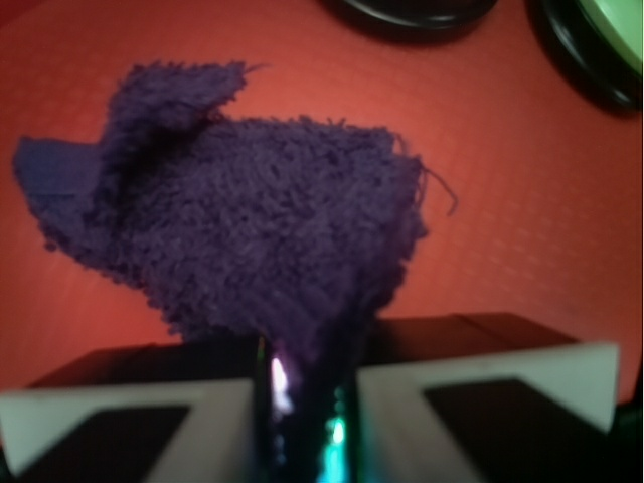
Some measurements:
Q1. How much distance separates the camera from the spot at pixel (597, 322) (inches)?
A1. 5.1

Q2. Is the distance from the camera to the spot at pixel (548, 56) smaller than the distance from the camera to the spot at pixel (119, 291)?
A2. No.

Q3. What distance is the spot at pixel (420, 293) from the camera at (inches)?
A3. 4.9

